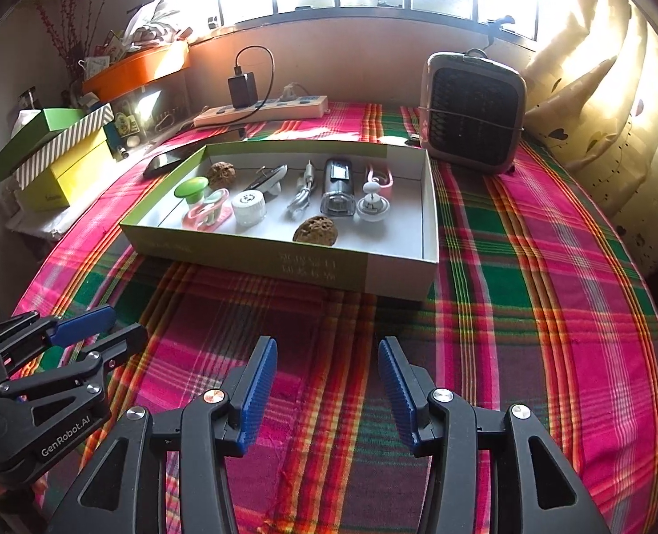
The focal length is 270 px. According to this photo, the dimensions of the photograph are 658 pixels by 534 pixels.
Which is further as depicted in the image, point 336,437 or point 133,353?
point 133,353

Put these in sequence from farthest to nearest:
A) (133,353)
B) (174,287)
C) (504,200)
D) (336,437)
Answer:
(504,200)
(174,287)
(133,353)
(336,437)

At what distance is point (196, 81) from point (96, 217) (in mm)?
472

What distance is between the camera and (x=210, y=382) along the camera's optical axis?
13.1cm

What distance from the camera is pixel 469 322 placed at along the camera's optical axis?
0.483 ft

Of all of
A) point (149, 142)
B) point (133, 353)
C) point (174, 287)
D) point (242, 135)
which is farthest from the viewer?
point (149, 142)

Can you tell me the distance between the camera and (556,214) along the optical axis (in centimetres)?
22.0

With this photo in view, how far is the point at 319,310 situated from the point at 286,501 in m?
0.11

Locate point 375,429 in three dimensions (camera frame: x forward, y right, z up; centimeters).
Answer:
(11.2, 2.2, -7.7)

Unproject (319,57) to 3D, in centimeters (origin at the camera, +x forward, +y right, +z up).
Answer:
(45.1, -1.8, 43.9)

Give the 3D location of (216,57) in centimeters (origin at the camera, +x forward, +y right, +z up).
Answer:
(46.7, -26.4, 50.2)

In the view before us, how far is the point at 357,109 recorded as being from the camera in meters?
0.45

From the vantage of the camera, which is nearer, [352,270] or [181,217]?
[352,270]

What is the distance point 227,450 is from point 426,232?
0.575 feet

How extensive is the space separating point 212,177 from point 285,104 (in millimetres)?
253

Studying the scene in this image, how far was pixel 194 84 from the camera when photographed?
1.697ft

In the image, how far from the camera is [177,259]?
0.19 metres

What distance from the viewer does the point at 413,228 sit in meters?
0.20

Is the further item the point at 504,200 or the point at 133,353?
the point at 504,200

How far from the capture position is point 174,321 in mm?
158

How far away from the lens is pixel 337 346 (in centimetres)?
14.4

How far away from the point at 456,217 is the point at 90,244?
38.5cm

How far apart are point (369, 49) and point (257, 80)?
0.26 m
